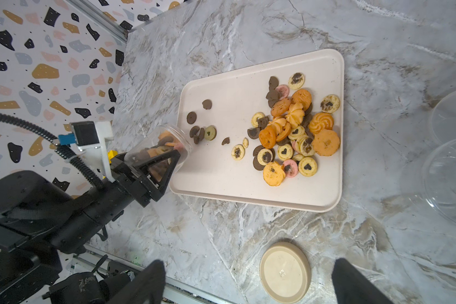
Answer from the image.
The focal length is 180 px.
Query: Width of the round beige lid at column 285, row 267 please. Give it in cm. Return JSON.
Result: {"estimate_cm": 8.2}
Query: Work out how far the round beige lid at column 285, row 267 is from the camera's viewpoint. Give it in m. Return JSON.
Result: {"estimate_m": 0.294}
